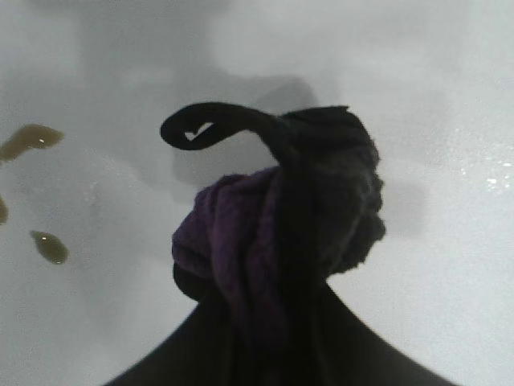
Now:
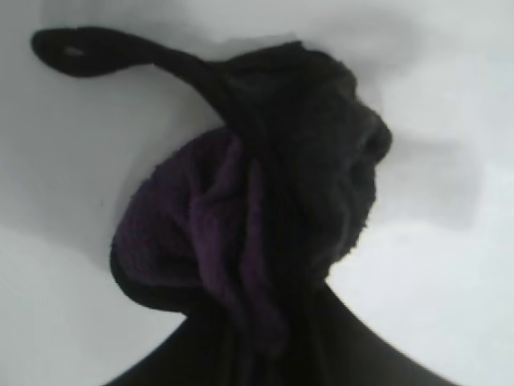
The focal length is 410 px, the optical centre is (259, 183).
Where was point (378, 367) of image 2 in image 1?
on the gripper
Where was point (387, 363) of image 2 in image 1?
on the gripper
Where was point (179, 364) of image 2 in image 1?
on the gripper
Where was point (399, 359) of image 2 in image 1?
on the gripper
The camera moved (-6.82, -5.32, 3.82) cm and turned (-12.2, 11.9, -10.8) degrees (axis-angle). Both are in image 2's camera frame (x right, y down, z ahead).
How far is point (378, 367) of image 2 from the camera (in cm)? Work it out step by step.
Match in image 1: it moves with the camera, so can't triangulate
Estimated depth ~ 6.7 cm
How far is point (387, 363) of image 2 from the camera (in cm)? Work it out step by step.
Match in image 1: it moves with the camera, so can't triangulate
Estimated depth ~ 6.8 cm
